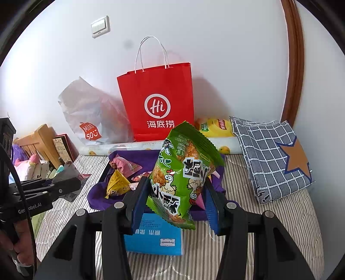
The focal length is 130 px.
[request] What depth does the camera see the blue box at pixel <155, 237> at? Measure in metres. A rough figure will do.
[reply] About 0.20 m.
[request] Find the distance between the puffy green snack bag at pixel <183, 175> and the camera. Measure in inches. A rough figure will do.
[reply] The puffy green snack bag at pixel <183, 175> sits about 4 in away.
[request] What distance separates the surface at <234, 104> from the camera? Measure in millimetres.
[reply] 498 mm, roughly.
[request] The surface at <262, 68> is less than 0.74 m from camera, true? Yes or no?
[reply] Yes.
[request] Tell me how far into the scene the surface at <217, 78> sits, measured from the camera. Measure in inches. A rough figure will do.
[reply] Looks like 17 in.
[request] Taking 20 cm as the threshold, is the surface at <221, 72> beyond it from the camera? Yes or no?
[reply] Yes.
